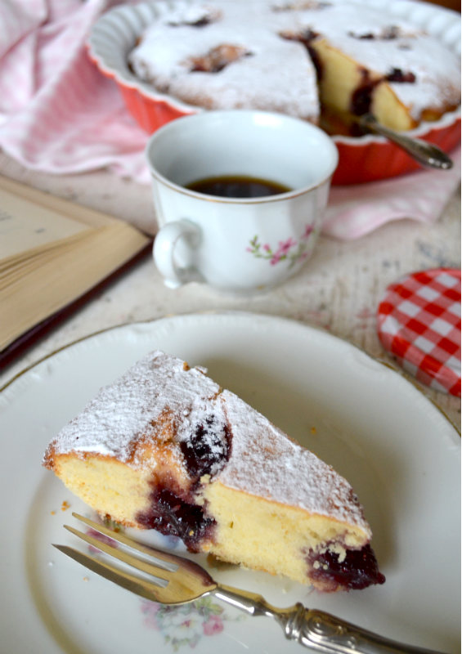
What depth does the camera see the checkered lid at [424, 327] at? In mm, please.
~339mm
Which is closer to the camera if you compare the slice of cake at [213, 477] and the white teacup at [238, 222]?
the slice of cake
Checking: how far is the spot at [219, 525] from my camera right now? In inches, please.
~10.7in
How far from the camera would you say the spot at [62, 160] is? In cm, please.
~44.8cm
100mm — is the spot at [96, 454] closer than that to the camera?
no
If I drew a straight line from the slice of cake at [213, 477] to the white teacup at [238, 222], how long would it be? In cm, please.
~11.1cm
